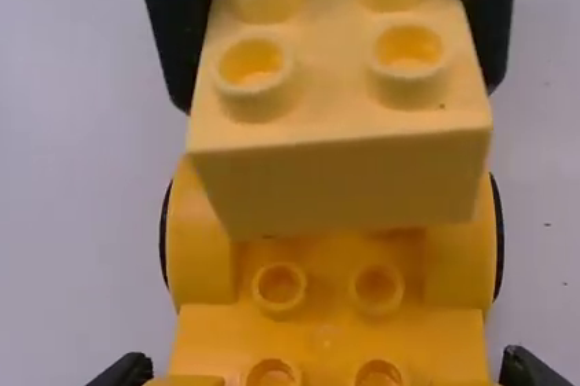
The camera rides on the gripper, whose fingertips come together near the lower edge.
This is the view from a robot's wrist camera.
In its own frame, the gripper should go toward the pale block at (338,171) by 0.00 m to the right and 0.05 m up.
